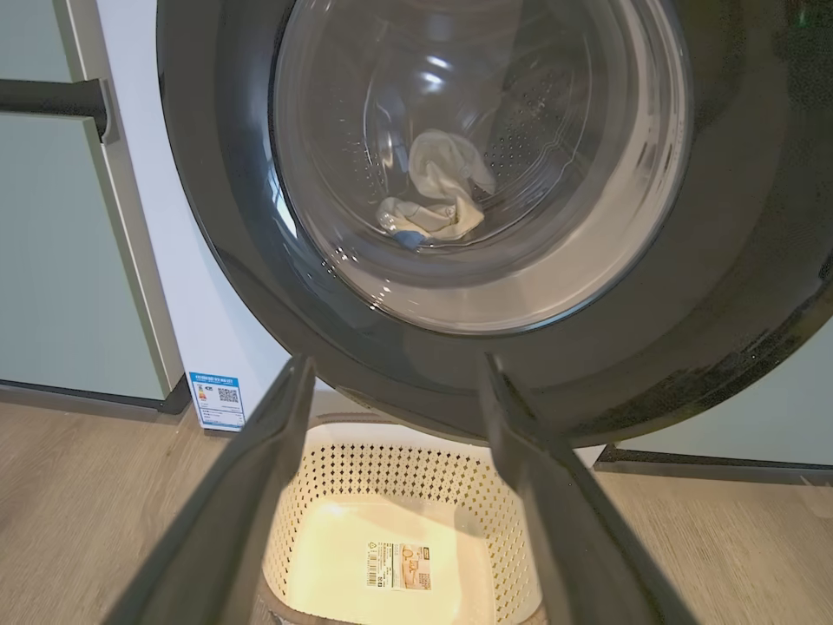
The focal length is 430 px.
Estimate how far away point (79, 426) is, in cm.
66.1
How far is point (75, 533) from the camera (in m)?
0.529
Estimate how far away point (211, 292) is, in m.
0.475
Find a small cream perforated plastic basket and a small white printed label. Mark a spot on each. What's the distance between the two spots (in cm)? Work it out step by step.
Small cream perforated plastic basket: pixel (401, 487), depth ~ 57.1 cm
Small white printed label: pixel (396, 565), depth ~ 51.3 cm
Offset in the image plane ~ 7.1 cm
Depth offset = 57.1 - 51.3 = 5.8 cm
Total distance = sqrt(offset in the image plane**2 + depth offset**2) = sqrt(7.1**2 + 5.8**2) = 9.2 cm
